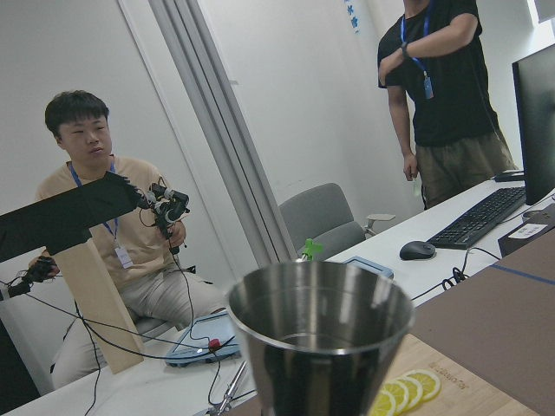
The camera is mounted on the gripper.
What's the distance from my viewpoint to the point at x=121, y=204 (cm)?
115 centimeters
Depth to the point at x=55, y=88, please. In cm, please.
224 centimeters
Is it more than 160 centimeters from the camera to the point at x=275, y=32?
yep
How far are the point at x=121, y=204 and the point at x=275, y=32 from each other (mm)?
1932 millimeters
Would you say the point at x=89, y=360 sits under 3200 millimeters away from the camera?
yep
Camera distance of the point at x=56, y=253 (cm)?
111 centimeters
